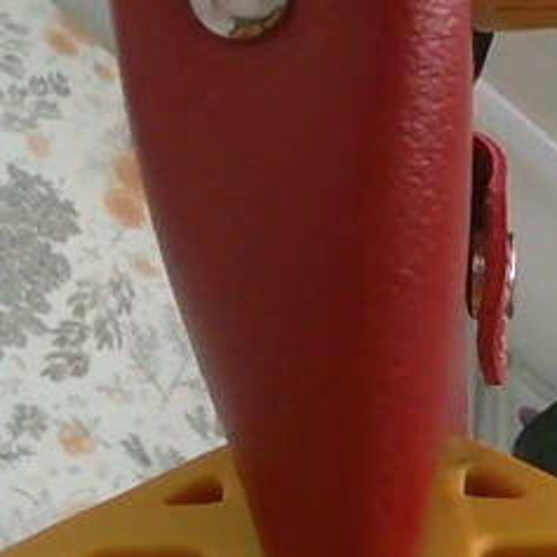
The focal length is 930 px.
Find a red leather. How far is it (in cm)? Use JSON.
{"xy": [304, 151], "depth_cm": 5.6}
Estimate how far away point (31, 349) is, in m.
0.438
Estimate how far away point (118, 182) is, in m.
0.598
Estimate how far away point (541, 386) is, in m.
0.827
